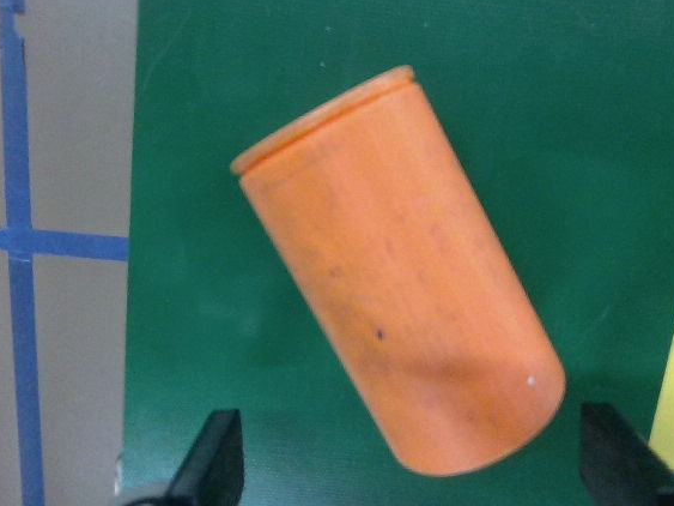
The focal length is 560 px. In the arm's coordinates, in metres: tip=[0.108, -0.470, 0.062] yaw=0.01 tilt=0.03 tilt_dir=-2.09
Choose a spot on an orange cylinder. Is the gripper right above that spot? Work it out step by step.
Orange cylinder: pixel (359, 193)
Where the gripper would land: (407, 419)
Error right in the picture ≈ -0.010 m
Error up in the picture ≈ 0.068 m
Picture right, in the arm's axes = (cos(yaw), sin(yaw)) = (cos(0.01), sin(0.01)) = (1.000, 0.010)
Picture up, in the arm's axes = (-sin(yaw), cos(yaw)) = (-0.010, 1.000)
Move = error right · picture right + error up · picture up = -0.010 · (1.000, 0.010) + 0.068 · (-0.010, 1.000) = (-0.011, 0.068) m
New position = tip + move = (0.108, -0.470) + (-0.011, 0.068) = (0.097, -0.402) m
Length of the move = √((-0.011)² + 0.068²) = 0.069 m
Lined up (within 0.02 m)? 0.069 ≥ 0.02, so no
